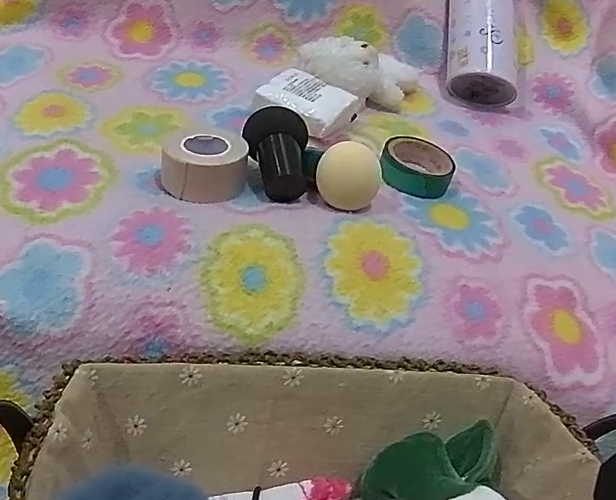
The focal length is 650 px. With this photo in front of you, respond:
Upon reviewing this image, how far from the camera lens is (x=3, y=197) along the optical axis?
320 millimetres

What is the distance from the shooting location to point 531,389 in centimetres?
31.0

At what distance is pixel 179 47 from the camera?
52.6 cm

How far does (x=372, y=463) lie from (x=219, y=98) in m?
0.290

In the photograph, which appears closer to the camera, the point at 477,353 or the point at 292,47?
the point at 477,353

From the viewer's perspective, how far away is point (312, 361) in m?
0.294

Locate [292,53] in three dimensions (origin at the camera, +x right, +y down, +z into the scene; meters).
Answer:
(-0.009, -0.173, 0.549)

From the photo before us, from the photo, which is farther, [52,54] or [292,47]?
[292,47]

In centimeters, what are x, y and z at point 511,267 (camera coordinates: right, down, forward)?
(11.9, 0.7, 36.2)

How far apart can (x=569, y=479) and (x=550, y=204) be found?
220 millimetres

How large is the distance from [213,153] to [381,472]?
0.630 feet

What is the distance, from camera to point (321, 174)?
13.85 inches

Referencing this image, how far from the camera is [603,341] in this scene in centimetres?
33.6

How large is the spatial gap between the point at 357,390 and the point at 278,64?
1.091ft

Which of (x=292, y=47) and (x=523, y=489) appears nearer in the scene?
(x=523, y=489)

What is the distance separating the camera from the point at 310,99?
1.418ft

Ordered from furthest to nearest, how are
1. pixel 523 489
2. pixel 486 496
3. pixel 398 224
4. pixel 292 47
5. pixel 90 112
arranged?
1. pixel 292 47
2. pixel 90 112
3. pixel 398 224
4. pixel 523 489
5. pixel 486 496

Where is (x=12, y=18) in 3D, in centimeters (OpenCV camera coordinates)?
(-23.8, -20.7, 48.3)

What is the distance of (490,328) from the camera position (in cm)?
32.2

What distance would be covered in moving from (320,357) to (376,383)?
2.9 centimetres

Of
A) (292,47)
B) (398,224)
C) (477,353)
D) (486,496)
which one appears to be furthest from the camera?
(292,47)

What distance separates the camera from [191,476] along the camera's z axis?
28.4 centimetres

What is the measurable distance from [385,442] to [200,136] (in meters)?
0.198
